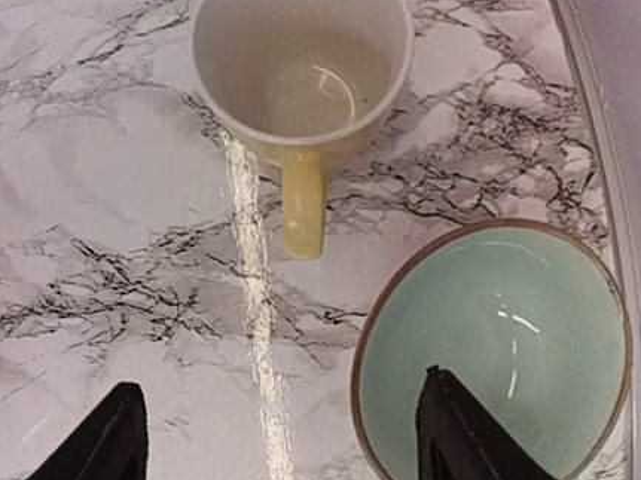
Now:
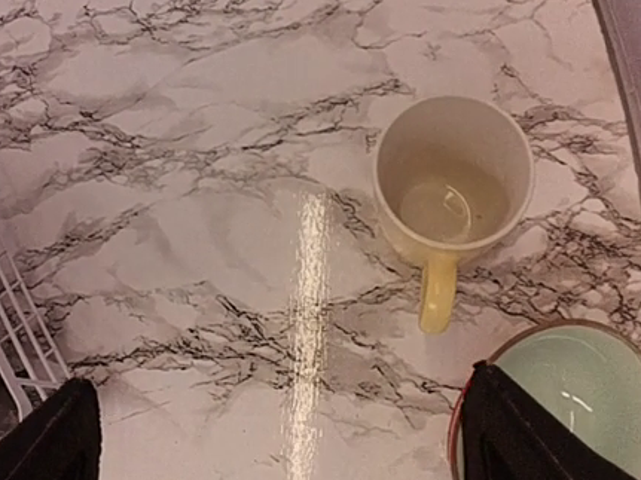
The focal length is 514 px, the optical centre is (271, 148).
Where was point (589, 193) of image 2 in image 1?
[503, 58]
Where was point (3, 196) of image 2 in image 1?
out of view
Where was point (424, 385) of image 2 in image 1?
[328, 315]
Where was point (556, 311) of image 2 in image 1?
[481, 205]
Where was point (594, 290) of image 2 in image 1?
[524, 175]
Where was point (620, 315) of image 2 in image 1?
[561, 202]
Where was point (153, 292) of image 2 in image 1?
[7, 247]
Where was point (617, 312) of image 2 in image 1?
[557, 199]
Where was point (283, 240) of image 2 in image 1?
[134, 162]
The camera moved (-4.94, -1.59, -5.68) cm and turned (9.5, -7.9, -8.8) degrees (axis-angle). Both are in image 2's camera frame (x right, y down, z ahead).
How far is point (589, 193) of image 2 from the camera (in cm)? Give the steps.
In image 1: (503, 58)
Lens distortion: too large to triangulate
Estimated depth ≈ 30.9 cm
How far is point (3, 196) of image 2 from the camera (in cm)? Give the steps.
In image 1: out of view, so can't triangulate
Estimated depth ≈ 39.9 cm
